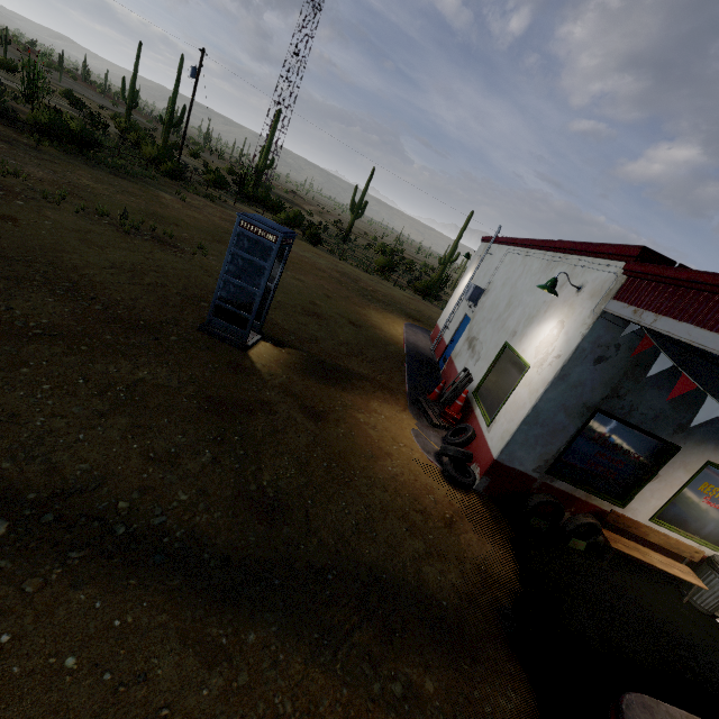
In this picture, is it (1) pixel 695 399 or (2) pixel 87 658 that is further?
(1) pixel 695 399

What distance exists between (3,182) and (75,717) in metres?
14.1

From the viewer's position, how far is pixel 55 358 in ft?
17.3

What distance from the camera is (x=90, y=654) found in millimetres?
2760

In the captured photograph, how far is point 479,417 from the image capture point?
329 inches

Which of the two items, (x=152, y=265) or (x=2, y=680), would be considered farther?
(x=152, y=265)

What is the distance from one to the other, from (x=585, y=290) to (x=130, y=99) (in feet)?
171

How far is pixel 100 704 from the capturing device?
2.56m

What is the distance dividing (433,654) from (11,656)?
3712mm

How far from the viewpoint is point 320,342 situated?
10.6 metres

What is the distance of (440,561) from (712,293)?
15.5ft

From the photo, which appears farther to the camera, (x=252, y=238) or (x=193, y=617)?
(x=252, y=238)

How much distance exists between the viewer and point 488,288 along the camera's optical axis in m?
12.0

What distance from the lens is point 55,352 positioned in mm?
5406

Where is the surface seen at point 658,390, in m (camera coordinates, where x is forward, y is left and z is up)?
(6.16, -5.13, -0.53)

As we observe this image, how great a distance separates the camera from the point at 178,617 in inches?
127

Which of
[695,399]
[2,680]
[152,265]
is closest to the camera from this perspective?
[2,680]

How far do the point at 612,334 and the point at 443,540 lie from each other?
14.2 feet

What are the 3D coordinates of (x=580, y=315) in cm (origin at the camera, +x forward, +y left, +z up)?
(632, -388, 78)

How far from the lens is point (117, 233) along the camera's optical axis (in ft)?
37.1

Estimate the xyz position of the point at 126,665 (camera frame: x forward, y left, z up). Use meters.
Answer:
(2.79, 1.81, -2.38)

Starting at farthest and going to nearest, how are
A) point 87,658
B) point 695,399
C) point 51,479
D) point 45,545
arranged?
1. point 695,399
2. point 51,479
3. point 45,545
4. point 87,658

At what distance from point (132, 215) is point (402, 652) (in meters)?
16.1
